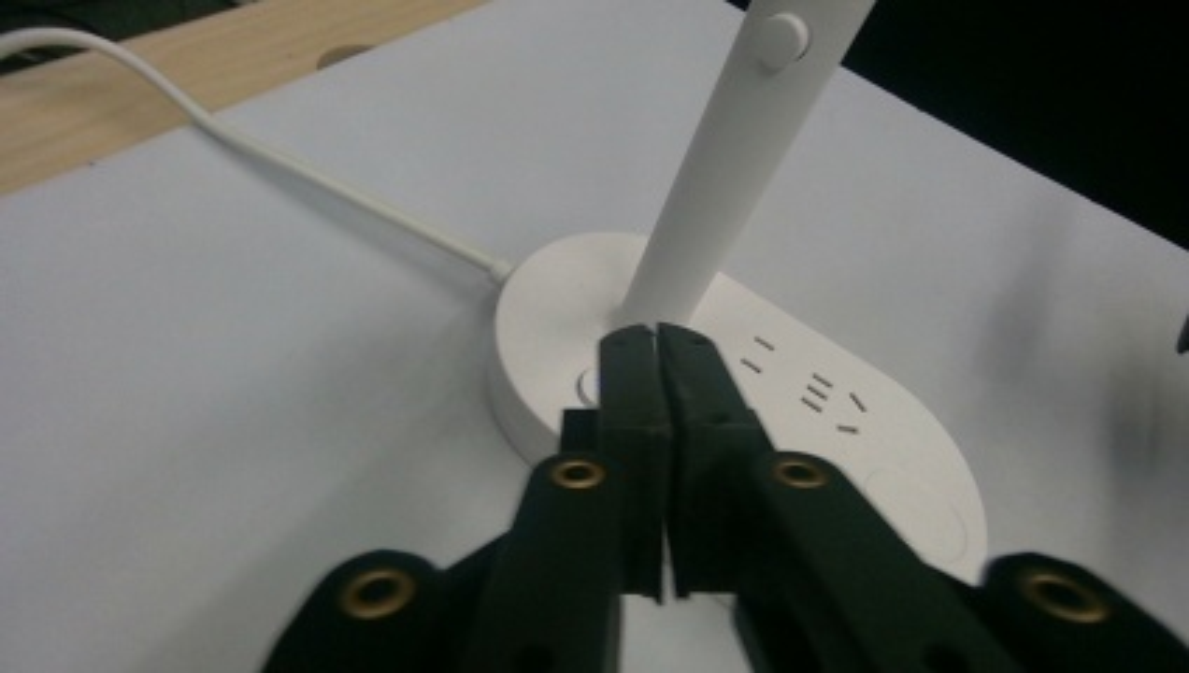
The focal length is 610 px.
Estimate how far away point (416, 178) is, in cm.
27.5
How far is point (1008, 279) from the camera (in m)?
0.331
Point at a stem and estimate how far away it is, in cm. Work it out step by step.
Position in the image: (716, 155)
Endpoints: (696, 135), (769, 176)
Size in the image = √((769 − 696)² + (176 − 135)²) = 84 px
Physical size ≈ 2.0 cm
Distance = focal length × physical size ÷ size in the image = 610 × 2.0 ÷ 84 = 14.5 cm
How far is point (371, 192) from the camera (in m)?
0.265
